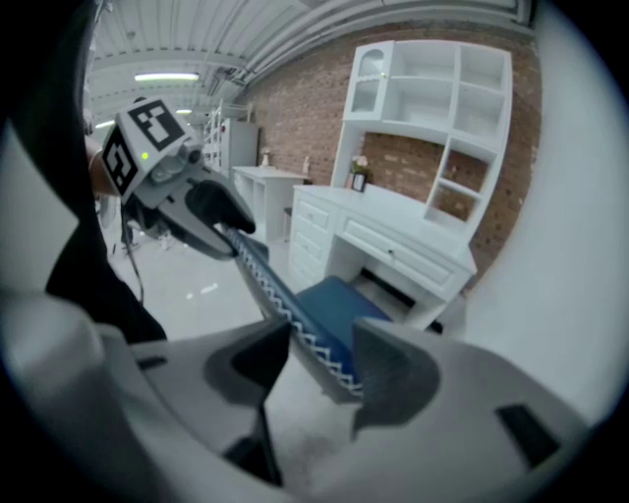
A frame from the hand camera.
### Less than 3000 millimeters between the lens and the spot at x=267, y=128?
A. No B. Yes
B

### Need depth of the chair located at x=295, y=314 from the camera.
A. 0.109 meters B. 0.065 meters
A

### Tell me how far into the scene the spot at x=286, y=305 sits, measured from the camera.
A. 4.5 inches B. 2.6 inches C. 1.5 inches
A

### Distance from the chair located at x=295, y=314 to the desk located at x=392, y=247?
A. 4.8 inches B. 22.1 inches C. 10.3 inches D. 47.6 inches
B

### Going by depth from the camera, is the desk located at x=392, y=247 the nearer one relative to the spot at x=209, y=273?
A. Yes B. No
A

